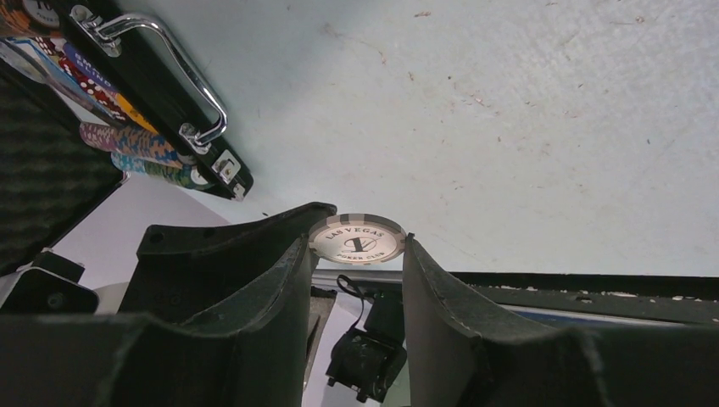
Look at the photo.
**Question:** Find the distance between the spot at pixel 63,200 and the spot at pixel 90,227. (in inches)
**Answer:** around 6.4 in

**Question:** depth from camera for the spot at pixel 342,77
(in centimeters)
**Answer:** around 22.5 cm

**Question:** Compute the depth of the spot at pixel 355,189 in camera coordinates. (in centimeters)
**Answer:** around 34.1 cm

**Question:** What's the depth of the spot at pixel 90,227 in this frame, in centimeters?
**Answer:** around 59.0 cm

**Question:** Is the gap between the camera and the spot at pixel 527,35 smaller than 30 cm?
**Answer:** yes

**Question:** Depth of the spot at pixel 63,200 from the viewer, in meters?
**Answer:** around 0.451 m

